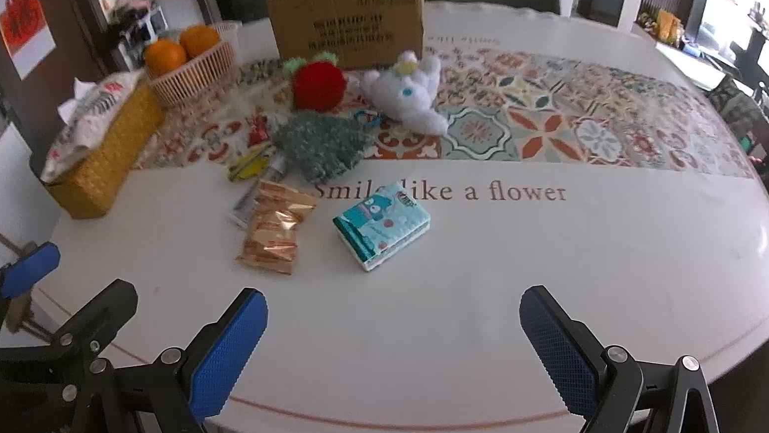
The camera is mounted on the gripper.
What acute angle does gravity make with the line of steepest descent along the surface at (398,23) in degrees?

1

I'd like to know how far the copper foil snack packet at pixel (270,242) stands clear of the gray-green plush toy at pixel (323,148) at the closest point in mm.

14

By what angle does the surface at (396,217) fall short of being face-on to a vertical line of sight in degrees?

5

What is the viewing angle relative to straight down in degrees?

34

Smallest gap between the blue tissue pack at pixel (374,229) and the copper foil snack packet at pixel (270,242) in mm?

26

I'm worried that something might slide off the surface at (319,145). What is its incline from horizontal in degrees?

13

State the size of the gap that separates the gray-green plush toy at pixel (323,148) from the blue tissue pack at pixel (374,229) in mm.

42

